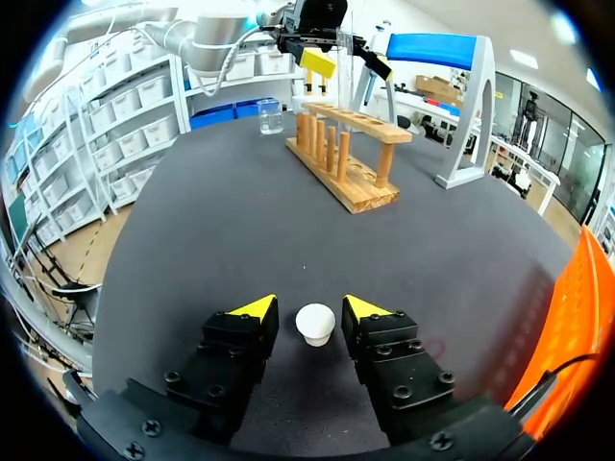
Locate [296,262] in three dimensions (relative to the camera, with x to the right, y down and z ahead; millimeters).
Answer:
(-13, 31, 165)

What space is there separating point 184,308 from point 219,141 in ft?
1.43

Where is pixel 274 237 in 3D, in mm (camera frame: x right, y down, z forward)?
(-35, 12, 187)

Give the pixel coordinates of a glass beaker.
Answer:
[270, 116]

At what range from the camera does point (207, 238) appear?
18.6cm

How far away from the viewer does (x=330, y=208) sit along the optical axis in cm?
22.0

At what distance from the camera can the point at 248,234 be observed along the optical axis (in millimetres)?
190

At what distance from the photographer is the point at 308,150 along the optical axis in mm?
300

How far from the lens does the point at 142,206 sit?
237 millimetres

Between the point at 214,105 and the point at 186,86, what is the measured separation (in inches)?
23.27

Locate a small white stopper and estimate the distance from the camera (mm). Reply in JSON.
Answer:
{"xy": [316, 324], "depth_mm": 99}

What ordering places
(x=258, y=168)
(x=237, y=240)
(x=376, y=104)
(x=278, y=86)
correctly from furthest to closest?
(x=376, y=104) > (x=278, y=86) > (x=258, y=168) > (x=237, y=240)

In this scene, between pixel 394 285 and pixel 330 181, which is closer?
pixel 394 285

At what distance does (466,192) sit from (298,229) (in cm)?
27.2

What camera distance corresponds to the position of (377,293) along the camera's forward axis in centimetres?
14.0

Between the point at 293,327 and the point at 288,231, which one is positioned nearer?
the point at 293,327

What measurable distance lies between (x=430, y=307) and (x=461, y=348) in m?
0.04

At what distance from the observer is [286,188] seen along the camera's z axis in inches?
9.98

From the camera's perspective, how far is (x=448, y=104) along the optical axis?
2.16m
